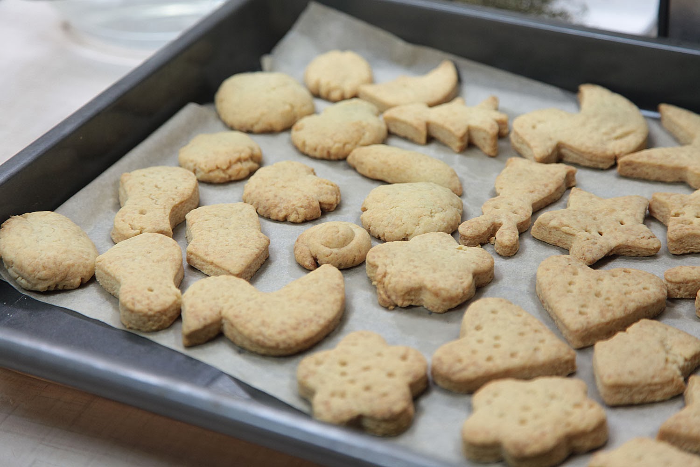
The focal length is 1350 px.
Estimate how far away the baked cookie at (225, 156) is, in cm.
72.8
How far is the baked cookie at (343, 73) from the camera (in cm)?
80.5
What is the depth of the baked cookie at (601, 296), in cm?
63.0
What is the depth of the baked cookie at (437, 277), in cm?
64.3
